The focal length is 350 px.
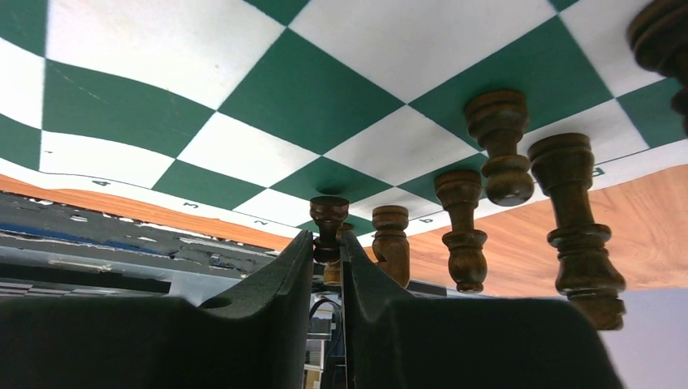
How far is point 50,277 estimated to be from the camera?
11.74 inches

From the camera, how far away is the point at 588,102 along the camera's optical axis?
8.9 centimetres

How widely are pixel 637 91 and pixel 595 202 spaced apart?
85 millimetres

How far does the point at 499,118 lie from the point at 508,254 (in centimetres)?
19.0

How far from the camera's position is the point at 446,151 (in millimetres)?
114

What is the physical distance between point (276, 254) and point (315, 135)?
7.01 inches

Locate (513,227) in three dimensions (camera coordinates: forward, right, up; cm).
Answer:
(18.9, 9.4, -1.9)

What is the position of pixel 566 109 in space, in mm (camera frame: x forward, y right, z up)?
(92, 60, 22)

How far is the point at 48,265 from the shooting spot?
291mm

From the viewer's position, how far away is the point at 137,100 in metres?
0.092

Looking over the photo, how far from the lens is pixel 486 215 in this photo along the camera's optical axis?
168 mm

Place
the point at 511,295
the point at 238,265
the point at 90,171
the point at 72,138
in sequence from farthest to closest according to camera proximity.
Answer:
the point at 511,295 → the point at 238,265 → the point at 90,171 → the point at 72,138

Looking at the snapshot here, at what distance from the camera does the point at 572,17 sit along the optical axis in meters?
0.066

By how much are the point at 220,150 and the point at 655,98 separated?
0.404 feet

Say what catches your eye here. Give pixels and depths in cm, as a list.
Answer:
- dark pawn [329, 214]: 14.1 cm

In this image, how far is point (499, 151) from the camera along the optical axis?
85 mm

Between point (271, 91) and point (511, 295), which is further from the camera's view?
point (511, 295)

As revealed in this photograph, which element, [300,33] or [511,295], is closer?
[300,33]
